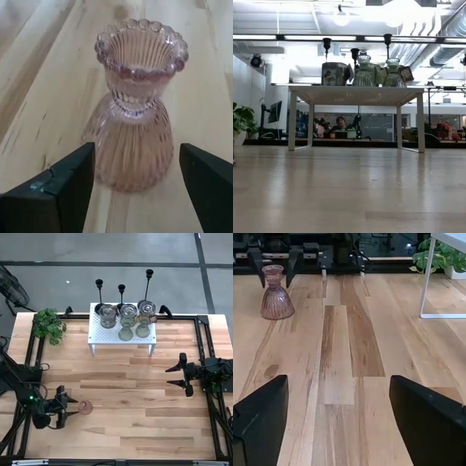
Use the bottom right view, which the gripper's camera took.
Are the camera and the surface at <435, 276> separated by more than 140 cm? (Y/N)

N.

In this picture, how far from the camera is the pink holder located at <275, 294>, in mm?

Approximately 453 mm.

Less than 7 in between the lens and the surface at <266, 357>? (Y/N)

N.

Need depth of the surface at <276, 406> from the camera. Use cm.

Approximately 8.1 cm.

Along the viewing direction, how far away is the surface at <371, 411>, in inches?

Approximately 11.3 in.

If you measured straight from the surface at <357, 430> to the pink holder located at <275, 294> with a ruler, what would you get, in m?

Approximately 0.305 m.

